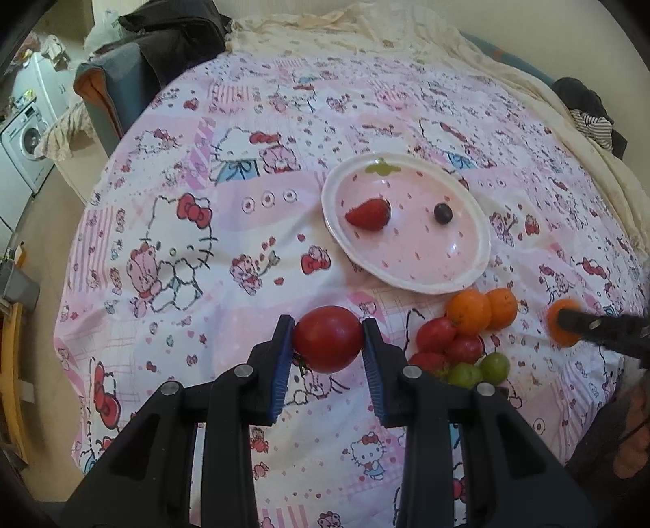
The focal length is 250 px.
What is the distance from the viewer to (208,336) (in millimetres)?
171

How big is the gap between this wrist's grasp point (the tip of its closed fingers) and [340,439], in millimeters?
99

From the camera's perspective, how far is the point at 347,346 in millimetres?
106

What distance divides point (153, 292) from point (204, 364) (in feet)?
0.323

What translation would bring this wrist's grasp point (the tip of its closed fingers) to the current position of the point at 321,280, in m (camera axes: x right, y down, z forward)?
(-0.005, -0.018, 0.084)

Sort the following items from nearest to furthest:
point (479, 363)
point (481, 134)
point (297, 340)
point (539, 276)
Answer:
point (297, 340)
point (479, 363)
point (539, 276)
point (481, 134)

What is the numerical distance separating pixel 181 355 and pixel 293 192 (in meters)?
0.193

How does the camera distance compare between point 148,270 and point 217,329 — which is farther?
point 148,270

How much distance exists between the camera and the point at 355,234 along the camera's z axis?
0.256 metres

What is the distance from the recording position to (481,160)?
329 millimetres

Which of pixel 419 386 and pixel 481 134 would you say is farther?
pixel 481 134

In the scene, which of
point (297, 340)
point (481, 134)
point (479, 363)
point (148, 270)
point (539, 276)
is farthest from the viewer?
point (481, 134)

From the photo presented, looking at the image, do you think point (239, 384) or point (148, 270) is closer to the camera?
point (239, 384)

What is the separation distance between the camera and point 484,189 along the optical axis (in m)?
0.296

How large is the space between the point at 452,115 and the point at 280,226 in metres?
0.442

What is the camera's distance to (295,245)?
237 millimetres

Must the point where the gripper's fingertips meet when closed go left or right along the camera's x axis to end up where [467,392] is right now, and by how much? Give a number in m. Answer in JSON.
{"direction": "right", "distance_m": 0.049}

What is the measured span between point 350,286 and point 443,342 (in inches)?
3.77

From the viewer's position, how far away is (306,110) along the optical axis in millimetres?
370

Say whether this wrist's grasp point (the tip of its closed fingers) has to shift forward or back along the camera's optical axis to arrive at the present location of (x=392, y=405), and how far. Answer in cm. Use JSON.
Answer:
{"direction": "back", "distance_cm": 6.3}

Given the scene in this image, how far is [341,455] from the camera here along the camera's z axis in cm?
13.7

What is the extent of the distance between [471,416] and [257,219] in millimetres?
239

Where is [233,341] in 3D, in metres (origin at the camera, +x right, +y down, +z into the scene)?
(-0.071, 0.062, 0.176)

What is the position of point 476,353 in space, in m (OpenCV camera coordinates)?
(0.128, 0.079, 0.176)

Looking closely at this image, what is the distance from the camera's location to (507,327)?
206 millimetres

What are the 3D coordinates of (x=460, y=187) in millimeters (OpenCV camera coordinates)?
(176, -97, 286)

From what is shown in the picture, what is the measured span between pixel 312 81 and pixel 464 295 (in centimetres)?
50.2
